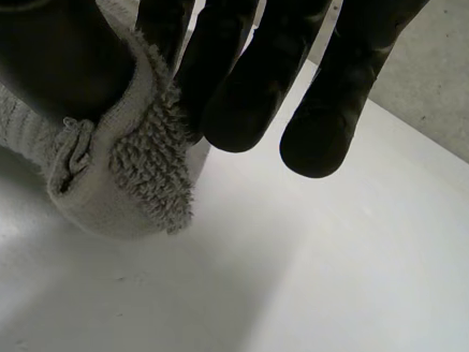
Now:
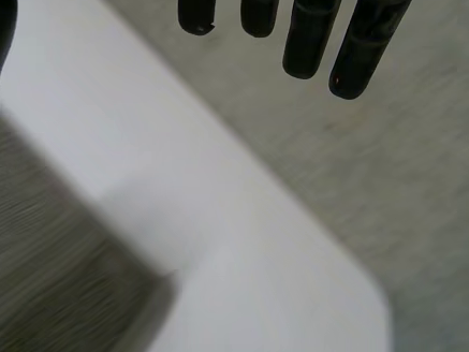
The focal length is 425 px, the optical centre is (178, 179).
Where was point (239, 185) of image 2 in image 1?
[401, 139]
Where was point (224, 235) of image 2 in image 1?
[415, 178]
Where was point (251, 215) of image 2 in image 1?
[426, 164]
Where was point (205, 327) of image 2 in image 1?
[445, 253]
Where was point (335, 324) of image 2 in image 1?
out of view
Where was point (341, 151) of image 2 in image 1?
out of view
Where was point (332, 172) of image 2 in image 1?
out of view
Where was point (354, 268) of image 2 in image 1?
out of view
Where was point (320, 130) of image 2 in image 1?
out of view
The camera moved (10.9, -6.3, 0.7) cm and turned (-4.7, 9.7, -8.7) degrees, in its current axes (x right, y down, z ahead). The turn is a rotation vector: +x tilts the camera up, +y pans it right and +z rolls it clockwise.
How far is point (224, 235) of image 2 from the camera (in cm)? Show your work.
In image 1: (415, 178)
Lens distortion: small
Corrected for the turn = (415, 178) rotated by (4.7, -9.7, 8.7) degrees = (329, 173)
Shift in x = 329 - 224 = 105 px
Pixels from centre = 329 - 178 = 151 px
Depth = (focal length * move right - pixels from centre * move ahead) / shift = (425 * 10.9 - 151 * 0.7) / 105 = (4632.5 - 105.7) / 105 = 4526.8 / 105 = 43.1 cm
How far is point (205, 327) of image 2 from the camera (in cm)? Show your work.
In image 1: (445, 253)
Lens distortion: small
Corrected for the turn = (445, 253) rotated by (4.7, -9.7, 8.7) degrees = (341, 244)
Shift in x = 341 - 205 = 136 px
Pixels from centre = 341 - 178 = 163 px
Depth = (focal length * move right - pixels from centre * move ahead) / shift = (425 * 10.9 - 163 * 0.7) / 136 = (4632.5 - 114.1) / 136 = 4518.4 / 136 = 33.2 cm
